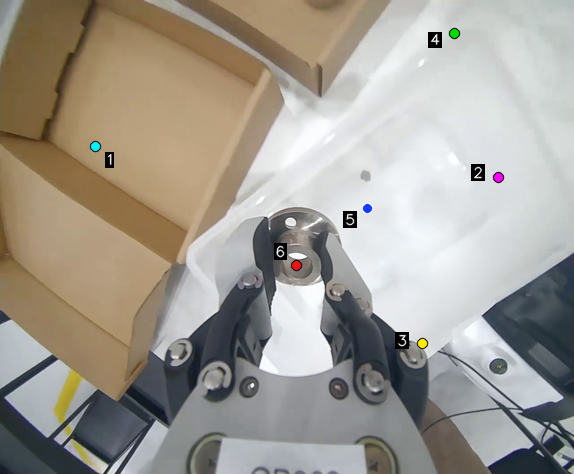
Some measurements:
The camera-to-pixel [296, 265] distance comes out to fifteen centimetres.
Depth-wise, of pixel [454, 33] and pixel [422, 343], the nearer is pixel [454, 33].
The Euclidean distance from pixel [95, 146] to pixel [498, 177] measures fifty centimetres.
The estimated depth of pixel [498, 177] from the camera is twenty-three centimetres.
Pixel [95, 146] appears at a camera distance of twenty-seven centimetres.
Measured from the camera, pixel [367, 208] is twenty-six centimetres away.
